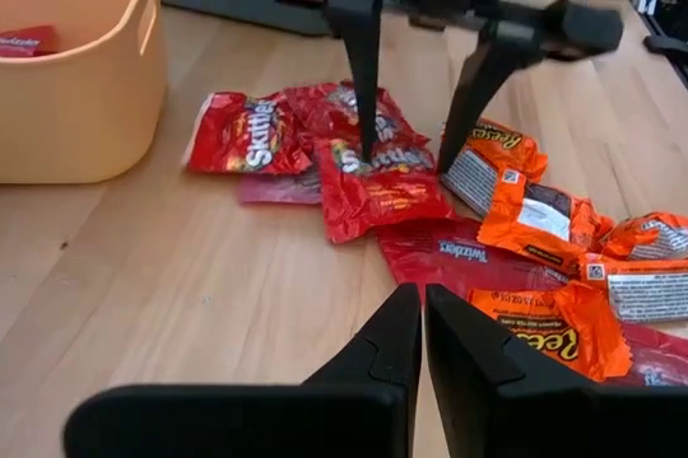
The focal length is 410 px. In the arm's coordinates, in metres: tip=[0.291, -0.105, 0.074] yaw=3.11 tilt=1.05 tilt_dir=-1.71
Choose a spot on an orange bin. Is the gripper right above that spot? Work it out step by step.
Orange bin: pixel (69, 103)
Going straight down, the gripper lands at: (378, 403)
Gap right in the image ≈ -0.141 m
Gap up in the image ≈ 0.094 m
Image right, in the arm's axes = (cos(yaw), sin(yaw)) = (cos(3.11), sin(3.11)) = (-1.000, 0.032)
Image up, in the arm's axes = (-sin(yaw), cos(yaw)) = (-0.032, -1.000)
Move = gap right * image right + gap up * image up = -0.141 * (-1.000, 0.032) + 0.094 * (-0.032, -1.000) = (0.138, -0.099) m
New position = tip + move = (0.291, -0.105) + (0.138, -0.099) = (0.429, -0.204) m
Distance to move = sqrt(0.138^2 + (-0.099)^2) = 0.170 m
Lined up (within 0.02 m)? 0.170 >= 0.02, so no
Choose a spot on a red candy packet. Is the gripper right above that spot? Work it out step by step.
Red candy packet: pixel (245, 141)
Going straight down, the gripper lands at: (378, 403)
Gap right in the image ≈ -0.082 m
Gap up in the image ≈ 0.135 m
Image right, in the arm's axes = (cos(yaw), sin(yaw)) = (cos(3.11), sin(3.11)) = (-1.000, 0.032)
Image up, in the arm's axes = (-sin(yaw), cos(yaw)) = (-0.032, -1.000)
Move = gap right * image right + gap up * image up = -0.082 * (-1.000, 0.032) + 0.135 * (-0.032, -1.000) = (0.078, -0.138) m
New position = tip + move = (0.291, -0.105) + (0.078, -0.138) = (0.369, -0.243) m
Distance to move = sqrt(0.078^2 + (-0.138)^2) = 0.159 m
Lined up (within 0.02 m)? 0.159 >= 0.02, so no
